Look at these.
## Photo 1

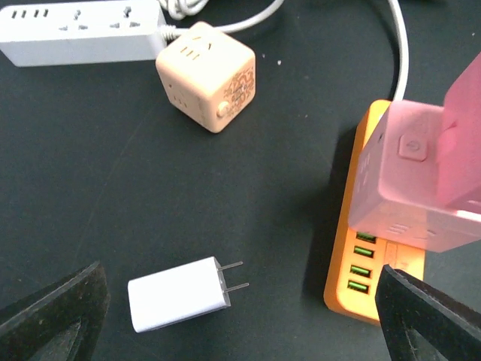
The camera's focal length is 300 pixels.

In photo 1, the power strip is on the right.
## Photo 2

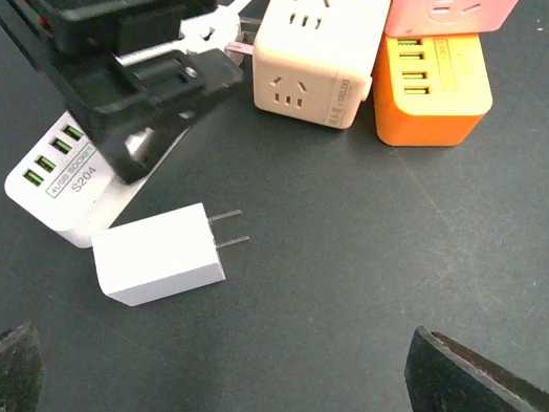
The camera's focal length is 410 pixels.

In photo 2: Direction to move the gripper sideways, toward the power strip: left.
